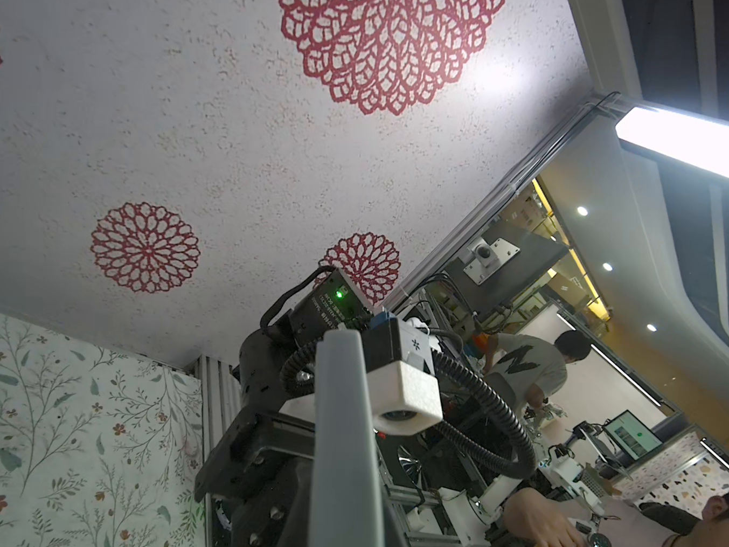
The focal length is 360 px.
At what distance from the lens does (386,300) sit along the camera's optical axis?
89.1 centimetres

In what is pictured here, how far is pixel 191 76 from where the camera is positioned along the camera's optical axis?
0.51 metres

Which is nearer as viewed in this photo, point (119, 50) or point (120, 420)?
point (119, 50)

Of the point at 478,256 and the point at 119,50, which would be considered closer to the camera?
the point at 119,50

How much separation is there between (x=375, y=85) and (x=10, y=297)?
69.5 cm

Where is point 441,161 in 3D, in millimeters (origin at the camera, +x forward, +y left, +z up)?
(741, -147, 206)

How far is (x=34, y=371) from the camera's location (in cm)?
48.9

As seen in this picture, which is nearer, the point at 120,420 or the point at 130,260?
the point at 120,420

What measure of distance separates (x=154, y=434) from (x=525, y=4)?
2.962 feet

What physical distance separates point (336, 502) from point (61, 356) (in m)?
0.67

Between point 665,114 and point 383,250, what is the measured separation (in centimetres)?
52.1

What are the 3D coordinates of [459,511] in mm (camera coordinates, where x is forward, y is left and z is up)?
(1055, -273, -654)

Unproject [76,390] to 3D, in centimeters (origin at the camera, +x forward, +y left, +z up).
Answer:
(51.4, 43.8, -16.7)

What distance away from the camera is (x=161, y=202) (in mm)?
585

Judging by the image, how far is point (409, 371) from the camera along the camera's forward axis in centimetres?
16.9

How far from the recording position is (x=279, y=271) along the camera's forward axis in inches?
29.02

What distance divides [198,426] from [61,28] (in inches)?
23.13

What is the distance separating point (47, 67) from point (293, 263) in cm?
45.1

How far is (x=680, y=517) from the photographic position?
2.834ft

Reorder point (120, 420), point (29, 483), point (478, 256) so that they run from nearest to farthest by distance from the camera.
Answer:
point (29, 483), point (120, 420), point (478, 256)

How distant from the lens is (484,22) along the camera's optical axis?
62.8 cm

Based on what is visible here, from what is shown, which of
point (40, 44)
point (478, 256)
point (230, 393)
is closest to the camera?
point (40, 44)

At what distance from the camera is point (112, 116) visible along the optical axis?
500 millimetres
